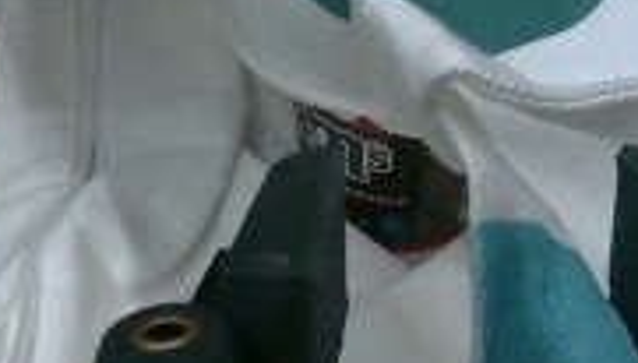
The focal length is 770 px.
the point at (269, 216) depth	8.5 centimetres.
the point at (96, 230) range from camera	22.7 centimetres.
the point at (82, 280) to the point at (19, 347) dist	2.3 centimetres.
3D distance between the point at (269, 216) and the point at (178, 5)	23.2 centimetres.
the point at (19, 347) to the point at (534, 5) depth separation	2.7 centimetres.
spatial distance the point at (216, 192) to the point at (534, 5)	11.1 centimetres.
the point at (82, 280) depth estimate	21.4 centimetres.
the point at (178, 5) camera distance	30.0 centimetres.
